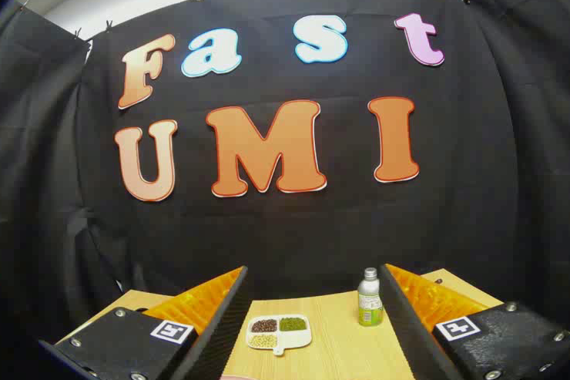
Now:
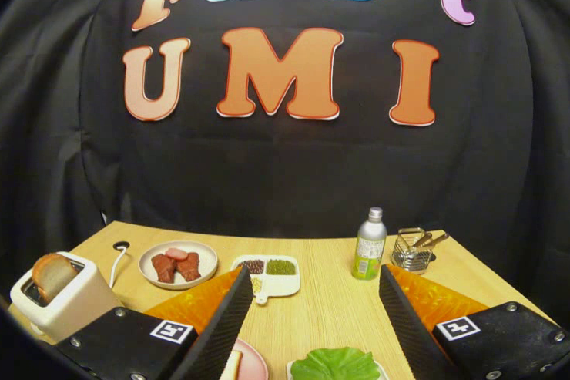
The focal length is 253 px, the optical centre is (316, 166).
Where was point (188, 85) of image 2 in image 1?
[181, 167]
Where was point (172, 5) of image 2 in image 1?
[153, 81]
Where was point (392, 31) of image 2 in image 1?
[366, 91]
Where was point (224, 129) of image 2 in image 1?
[222, 208]
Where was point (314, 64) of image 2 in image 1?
[296, 138]
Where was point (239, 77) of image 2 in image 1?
[228, 158]
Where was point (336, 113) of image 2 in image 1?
[324, 183]
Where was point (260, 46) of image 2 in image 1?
[243, 126]
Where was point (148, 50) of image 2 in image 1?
[137, 131]
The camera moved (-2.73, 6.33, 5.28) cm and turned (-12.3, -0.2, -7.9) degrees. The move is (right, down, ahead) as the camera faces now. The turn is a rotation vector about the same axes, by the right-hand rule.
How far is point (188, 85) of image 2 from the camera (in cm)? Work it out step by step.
Same point in image 1: (181, 167)
Lens distortion: too large to triangulate
Depth by eye ≈ 69.2 cm
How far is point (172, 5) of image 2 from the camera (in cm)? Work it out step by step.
Same point in image 1: (153, 81)
Lens distortion: too large to triangulate
Depth by eye ≈ 61.8 cm
